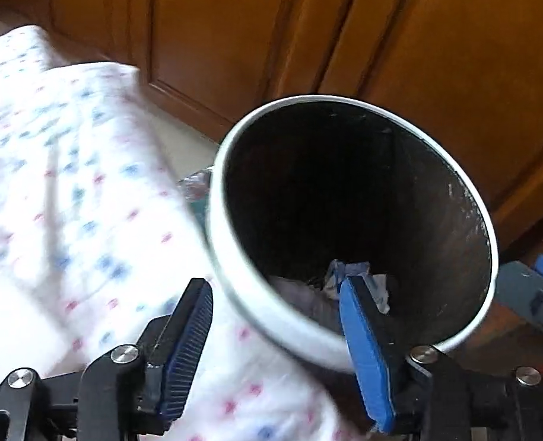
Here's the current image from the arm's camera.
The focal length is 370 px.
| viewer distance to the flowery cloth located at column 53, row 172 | 208mm |
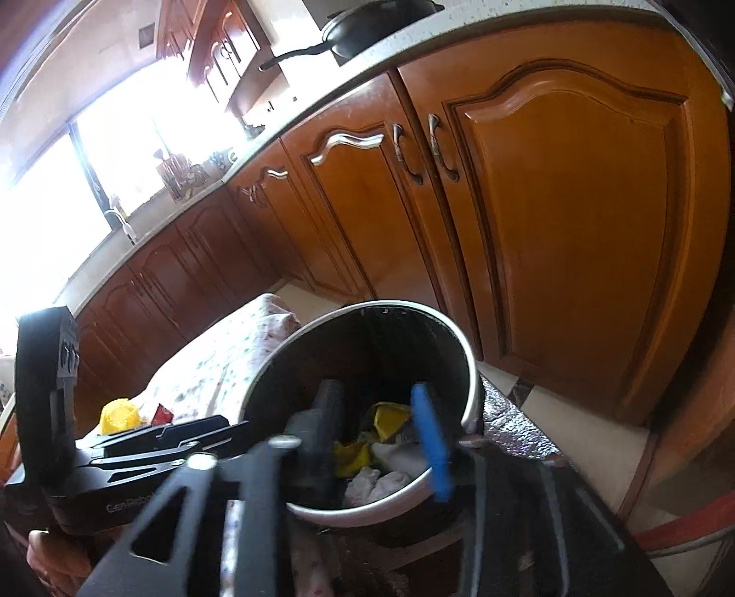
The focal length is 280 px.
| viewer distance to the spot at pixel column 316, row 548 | 160mm |
